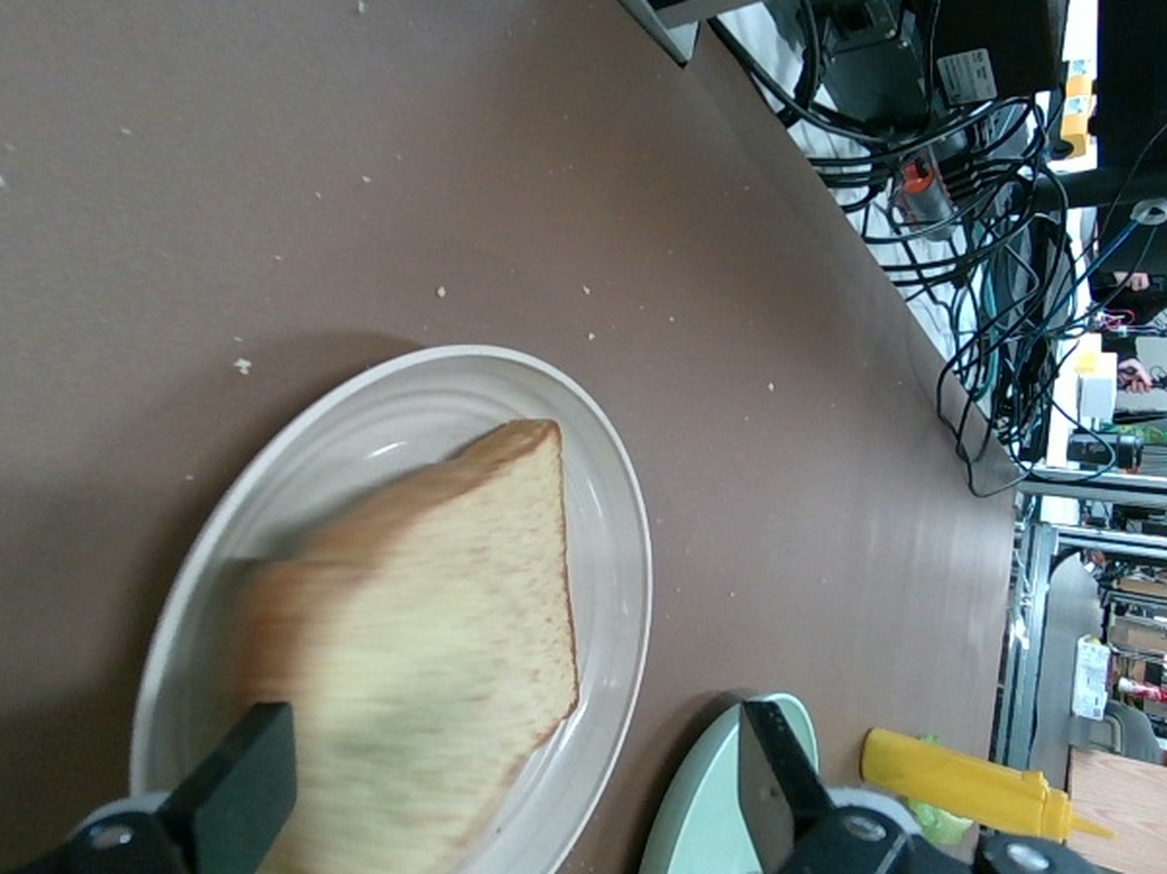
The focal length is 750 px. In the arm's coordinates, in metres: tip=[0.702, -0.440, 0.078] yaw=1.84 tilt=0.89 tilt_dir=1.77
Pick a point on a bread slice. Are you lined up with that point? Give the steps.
Bread slice: pixel (411, 636)
Spot straight below the gripper: (383, 658)
Offset right in the image ≈ 0.009 m
Offset up in the image ≈ 0.003 m
Image right, in the arm's axes = (cos(yaw), sin(yaw)) = (cos(1.84), sin(1.84)) = (-0.266, 0.964)
Image up, in the arm's axes = (-sin(yaw), cos(yaw)) = (-0.964, -0.266)
Move = offset right · image right + offset up · image up = 0.009 · (-0.266, 0.964) + 0.003 · (-0.964, -0.266) = (-0.005, 0.008) m
New position = tip + move = (0.702, -0.440) + (-0.005, 0.008) = (0.697, -0.432) m
Length of the move = √((-0.005)² + 0.008²) = 0.009 m
Lined up (within 0.02 m)? 0.009 < 0.02, so yes
